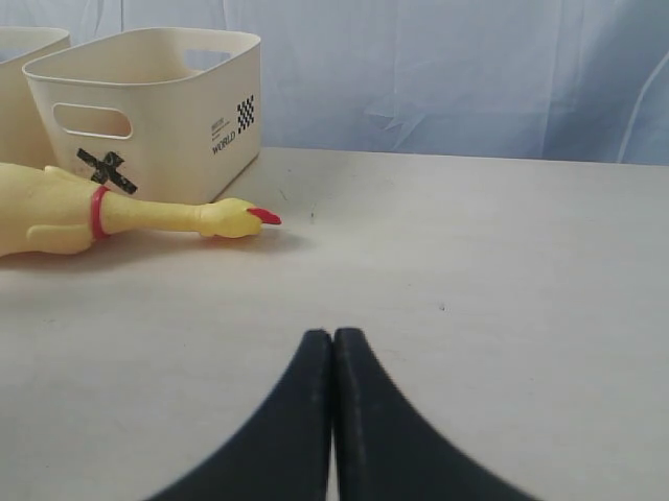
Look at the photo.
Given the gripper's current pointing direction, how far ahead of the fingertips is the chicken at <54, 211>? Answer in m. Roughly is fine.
About 0.33 m.
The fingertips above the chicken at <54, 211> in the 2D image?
No.
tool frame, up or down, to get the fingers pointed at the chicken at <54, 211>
Shift down.
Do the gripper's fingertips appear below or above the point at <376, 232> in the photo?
In the photo, the gripper's fingertips are below the point at <376, 232>.
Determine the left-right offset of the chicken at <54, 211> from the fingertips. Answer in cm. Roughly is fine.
That's 24 cm left.
